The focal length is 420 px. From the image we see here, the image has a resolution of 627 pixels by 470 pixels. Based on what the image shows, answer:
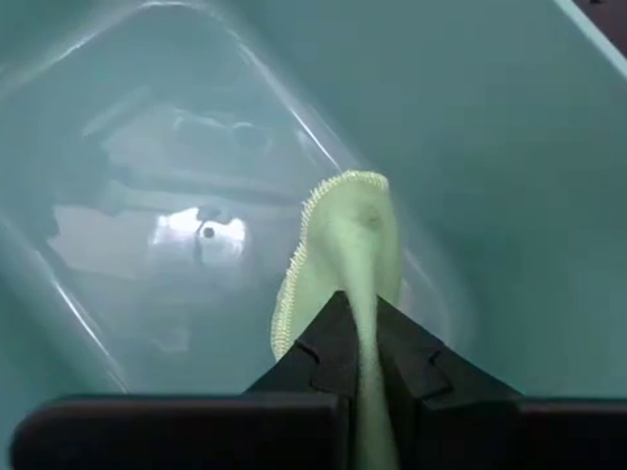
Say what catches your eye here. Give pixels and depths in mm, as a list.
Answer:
- pale green cloth (344, 255): 101 mm

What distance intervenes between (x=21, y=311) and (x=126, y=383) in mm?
52

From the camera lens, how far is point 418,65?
0.430 ft

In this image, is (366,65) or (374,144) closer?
(366,65)

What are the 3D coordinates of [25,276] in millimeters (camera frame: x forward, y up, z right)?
(186, -18, -126)

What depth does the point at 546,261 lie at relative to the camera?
138 mm

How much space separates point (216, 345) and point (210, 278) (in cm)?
2.9

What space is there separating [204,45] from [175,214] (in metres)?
0.085

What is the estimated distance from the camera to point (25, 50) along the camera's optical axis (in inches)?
7.71

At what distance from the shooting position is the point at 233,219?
0.644ft

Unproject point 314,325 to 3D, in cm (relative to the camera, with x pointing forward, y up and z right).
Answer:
(8.3, -1.8, 0.0)

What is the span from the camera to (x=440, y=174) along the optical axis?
15.6 centimetres

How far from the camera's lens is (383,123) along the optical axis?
0.165 m

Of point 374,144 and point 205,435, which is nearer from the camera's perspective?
point 205,435

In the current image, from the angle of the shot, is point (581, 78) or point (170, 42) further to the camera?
point (170, 42)

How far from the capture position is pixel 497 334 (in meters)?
0.171

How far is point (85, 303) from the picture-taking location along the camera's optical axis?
0.187m

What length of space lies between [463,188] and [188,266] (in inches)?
4.75
